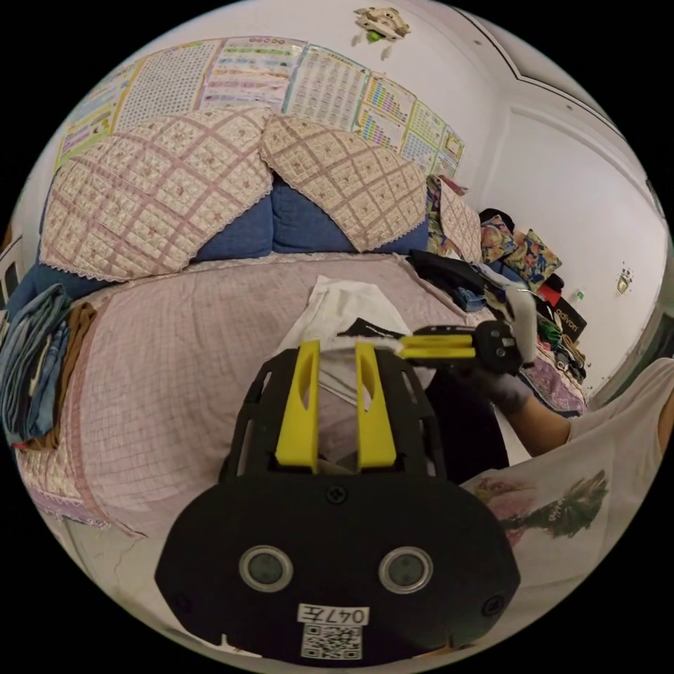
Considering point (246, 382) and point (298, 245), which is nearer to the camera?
point (246, 382)

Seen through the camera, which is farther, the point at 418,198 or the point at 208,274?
the point at 418,198

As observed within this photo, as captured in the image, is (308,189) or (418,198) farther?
(418,198)

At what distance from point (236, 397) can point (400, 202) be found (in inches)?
45.41

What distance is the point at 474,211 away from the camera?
1414 millimetres

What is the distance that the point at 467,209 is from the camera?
1.264 meters

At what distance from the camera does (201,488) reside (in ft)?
0.600

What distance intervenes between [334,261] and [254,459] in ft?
2.709

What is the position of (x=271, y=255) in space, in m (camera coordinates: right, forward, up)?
(-0.275, 0.732, 0.348)

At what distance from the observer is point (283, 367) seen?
0.098 metres

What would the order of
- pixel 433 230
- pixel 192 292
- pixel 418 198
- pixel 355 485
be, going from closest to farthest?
1. pixel 355 485
2. pixel 192 292
3. pixel 418 198
4. pixel 433 230

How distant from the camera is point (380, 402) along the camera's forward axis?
81mm

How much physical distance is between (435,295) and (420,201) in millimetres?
691

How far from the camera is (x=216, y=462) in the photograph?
21.7cm

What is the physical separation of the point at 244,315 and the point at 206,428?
0.917ft

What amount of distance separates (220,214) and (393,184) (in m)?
0.854

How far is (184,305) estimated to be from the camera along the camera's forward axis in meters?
0.411

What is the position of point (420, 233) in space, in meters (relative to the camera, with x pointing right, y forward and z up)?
(0.512, 1.060, 0.672)

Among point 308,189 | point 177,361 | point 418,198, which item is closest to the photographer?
point 177,361

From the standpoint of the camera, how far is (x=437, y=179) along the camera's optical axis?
1.021 metres

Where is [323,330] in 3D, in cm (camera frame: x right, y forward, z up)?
(-3.6, 45.9, 2.6)

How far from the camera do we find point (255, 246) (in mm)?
657

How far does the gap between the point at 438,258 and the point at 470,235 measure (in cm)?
100.5
